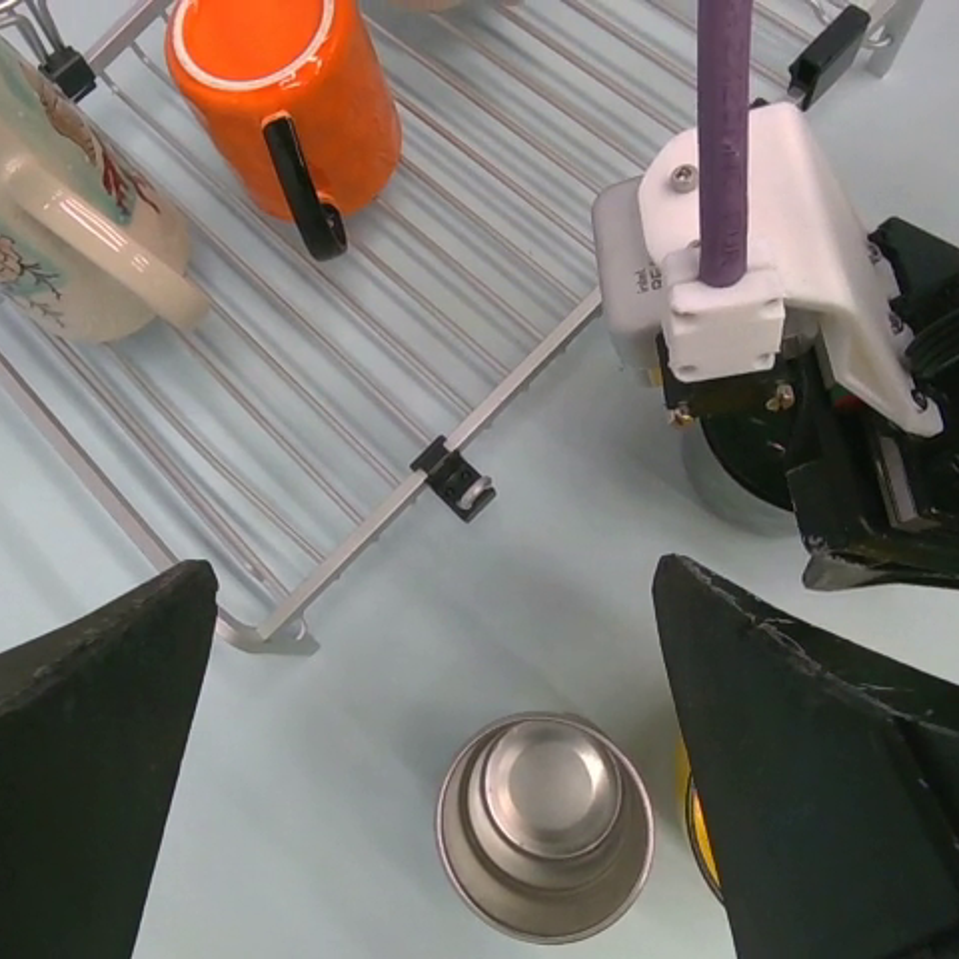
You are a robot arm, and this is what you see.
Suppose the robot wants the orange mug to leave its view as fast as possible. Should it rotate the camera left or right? Right.
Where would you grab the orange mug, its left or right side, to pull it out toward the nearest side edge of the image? Left.
